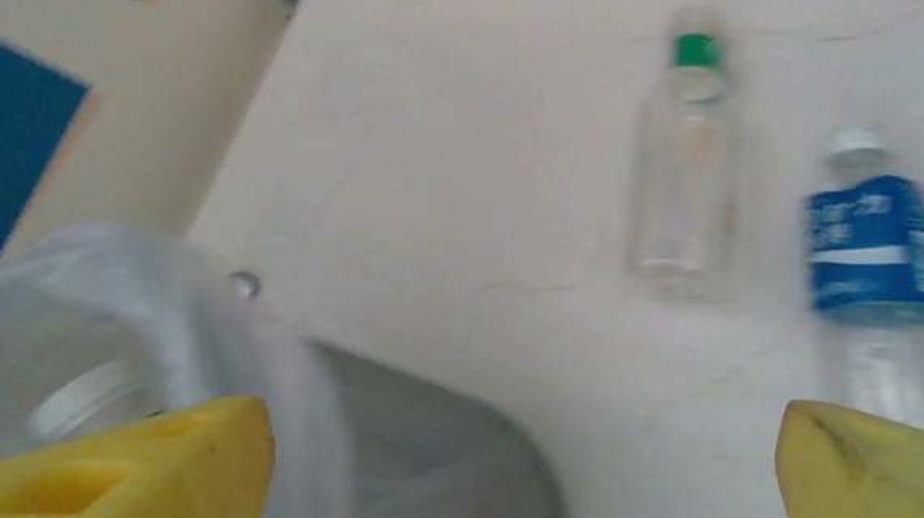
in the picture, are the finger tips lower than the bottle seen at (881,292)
yes

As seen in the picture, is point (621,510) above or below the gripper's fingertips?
below

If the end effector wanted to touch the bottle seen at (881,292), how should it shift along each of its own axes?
right 17.8 centimeters, down 10.9 centimeters, forward 19.3 centimeters

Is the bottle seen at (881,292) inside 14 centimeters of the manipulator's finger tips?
no

